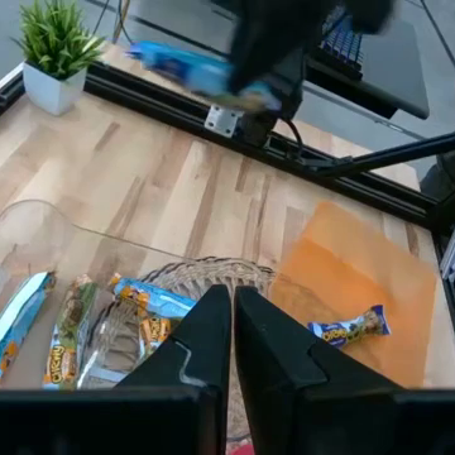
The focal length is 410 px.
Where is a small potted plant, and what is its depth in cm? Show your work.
Pixel: (60, 48)
Edges: (25, 57), (96, 57)
Size in the image = 96 - 25 = 71 px
True size ≈ 9.5 cm
Depth = focal length * true size / size in the image = 410 * 9.5 / 71 = 54.9 cm
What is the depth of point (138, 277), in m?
0.48
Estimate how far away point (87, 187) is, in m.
0.55
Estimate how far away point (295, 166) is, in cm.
69.4
